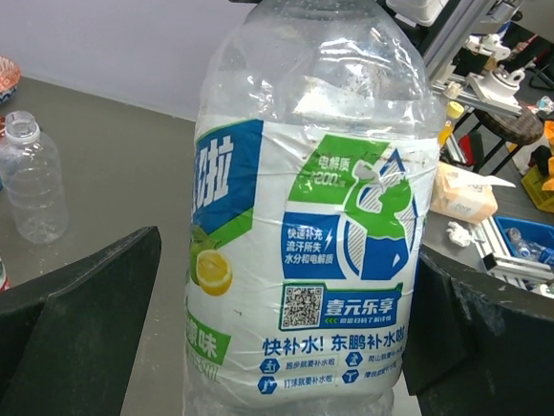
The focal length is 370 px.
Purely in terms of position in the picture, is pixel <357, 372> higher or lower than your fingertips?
Lower

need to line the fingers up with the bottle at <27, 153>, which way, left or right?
Left

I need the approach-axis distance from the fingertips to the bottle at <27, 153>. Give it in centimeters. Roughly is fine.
20 centimeters

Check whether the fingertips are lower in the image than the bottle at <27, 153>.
Yes

